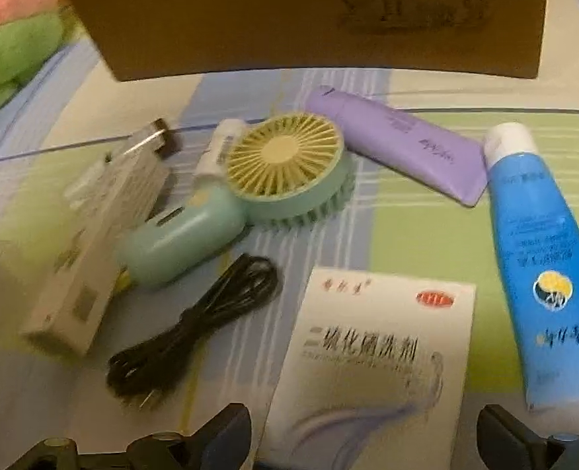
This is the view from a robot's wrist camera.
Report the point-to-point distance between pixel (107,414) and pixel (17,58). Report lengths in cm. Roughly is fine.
40 centimeters
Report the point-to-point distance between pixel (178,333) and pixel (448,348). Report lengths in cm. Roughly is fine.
12 centimeters
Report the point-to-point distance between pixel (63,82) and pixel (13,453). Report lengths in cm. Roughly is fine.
36 centimeters
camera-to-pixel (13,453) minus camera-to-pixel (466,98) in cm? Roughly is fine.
-6 centimeters
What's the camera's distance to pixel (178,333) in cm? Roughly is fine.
22 centimeters
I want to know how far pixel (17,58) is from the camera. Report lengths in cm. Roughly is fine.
44 centimeters
